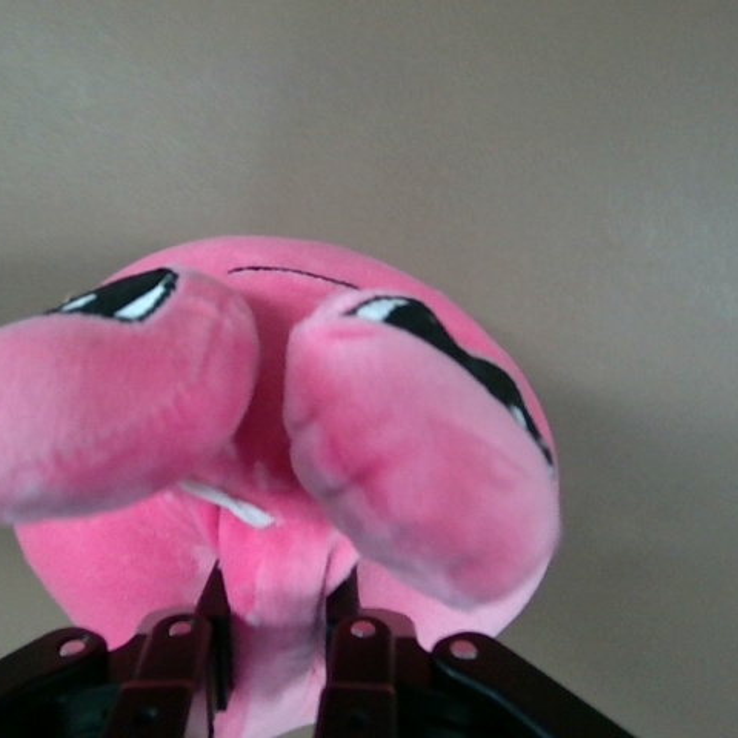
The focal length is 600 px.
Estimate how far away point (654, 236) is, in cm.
24.6
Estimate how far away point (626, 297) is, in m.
0.251
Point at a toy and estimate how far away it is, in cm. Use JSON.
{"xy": [275, 408], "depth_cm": 15.0}
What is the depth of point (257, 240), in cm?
22.6
